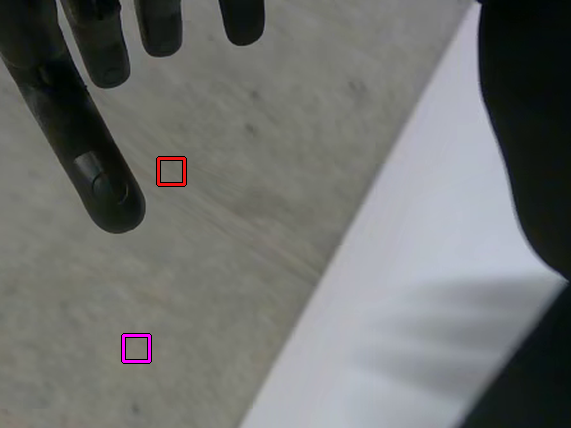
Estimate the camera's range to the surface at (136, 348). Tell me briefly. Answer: 48.4 centimetres, roughly.
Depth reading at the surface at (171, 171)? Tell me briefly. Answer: I'd say 52.2 centimetres.
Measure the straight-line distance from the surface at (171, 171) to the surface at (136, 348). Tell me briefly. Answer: Somewhere around 18.3 centimetres.
